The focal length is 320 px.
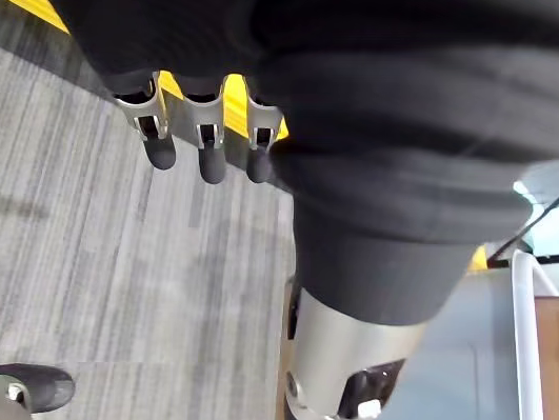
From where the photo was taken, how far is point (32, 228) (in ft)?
1.616

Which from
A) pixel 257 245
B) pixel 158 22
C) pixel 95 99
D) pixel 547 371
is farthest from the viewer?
pixel 257 245

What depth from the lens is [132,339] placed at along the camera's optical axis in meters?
0.555

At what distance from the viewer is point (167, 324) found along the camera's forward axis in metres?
0.601

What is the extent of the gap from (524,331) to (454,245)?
1.855ft

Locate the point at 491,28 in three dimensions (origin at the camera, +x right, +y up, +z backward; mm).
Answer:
(27, 23, -42)

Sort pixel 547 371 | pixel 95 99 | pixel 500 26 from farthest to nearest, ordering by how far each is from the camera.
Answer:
pixel 95 99 > pixel 547 371 > pixel 500 26

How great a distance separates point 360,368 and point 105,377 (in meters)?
0.600

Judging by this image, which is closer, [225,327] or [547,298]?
[547,298]

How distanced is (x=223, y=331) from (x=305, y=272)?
67.1 centimetres

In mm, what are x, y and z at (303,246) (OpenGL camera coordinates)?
(5, -8, -66)

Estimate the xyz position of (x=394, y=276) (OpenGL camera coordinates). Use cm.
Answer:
(2.0, -1.2, -5.6)

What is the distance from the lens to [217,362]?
0.653 metres

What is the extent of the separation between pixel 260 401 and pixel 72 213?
55.1 centimetres

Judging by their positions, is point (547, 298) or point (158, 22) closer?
point (158, 22)

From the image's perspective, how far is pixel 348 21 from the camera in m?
0.047

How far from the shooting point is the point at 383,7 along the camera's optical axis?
0.144 ft

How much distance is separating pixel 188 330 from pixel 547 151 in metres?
0.667

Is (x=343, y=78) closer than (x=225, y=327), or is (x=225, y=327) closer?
(x=343, y=78)

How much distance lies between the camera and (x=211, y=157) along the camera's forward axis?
187 mm

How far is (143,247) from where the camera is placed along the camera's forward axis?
601mm

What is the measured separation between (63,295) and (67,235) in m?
0.098

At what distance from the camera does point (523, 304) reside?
487mm
